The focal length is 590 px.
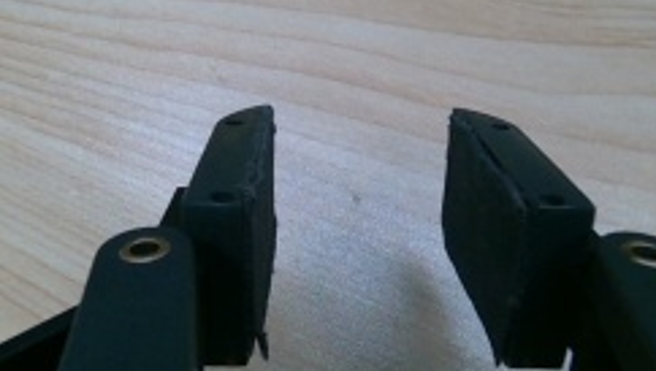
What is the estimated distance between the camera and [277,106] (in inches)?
5.60

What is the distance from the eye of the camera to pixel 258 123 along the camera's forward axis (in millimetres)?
91

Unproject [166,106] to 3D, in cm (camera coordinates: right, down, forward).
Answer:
(-3.9, -1.9, 14.2)

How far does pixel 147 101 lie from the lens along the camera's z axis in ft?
0.469

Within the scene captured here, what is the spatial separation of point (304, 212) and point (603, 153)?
0.229 feet

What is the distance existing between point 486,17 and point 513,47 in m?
0.012

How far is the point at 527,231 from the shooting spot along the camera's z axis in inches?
2.72

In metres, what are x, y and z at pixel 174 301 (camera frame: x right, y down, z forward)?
(-0.016, 0.012, 0.061)

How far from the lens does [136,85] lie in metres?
0.145

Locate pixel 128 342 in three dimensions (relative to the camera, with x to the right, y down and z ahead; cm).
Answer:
(-1.9, 1.5, 5.6)

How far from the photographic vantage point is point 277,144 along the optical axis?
137 mm

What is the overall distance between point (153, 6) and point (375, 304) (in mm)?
101

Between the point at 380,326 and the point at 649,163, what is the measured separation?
0.073 meters

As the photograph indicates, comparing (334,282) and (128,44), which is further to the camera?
(128,44)

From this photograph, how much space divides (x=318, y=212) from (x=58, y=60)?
8.1 centimetres

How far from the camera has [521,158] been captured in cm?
7.9

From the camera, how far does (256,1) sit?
16.0 cm

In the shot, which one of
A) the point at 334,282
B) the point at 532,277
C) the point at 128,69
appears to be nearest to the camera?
the point at 532,277

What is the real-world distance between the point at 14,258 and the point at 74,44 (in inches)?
2.37

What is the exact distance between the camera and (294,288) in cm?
12.1

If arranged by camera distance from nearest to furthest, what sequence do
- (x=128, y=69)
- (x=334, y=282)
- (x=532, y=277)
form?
(x=532, y=277) → (x=334, y=282) → (x=128, y=69)

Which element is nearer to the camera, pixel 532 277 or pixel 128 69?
pixel 532 277
